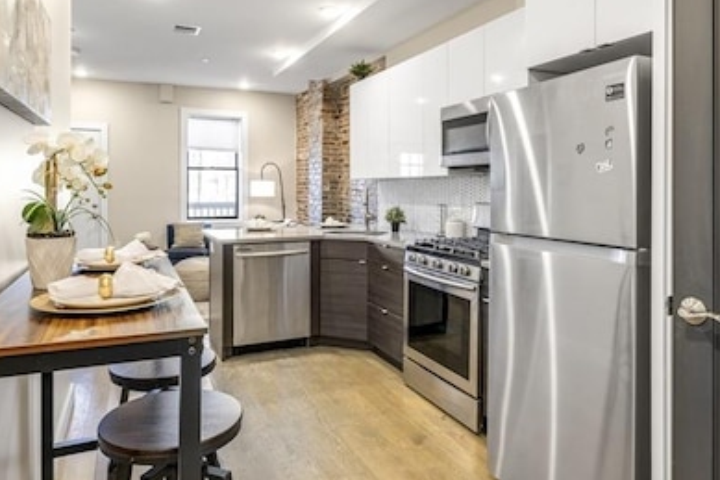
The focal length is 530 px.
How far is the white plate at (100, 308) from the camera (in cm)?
133.9
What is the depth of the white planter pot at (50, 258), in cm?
156.0
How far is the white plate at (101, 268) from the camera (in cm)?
188.2
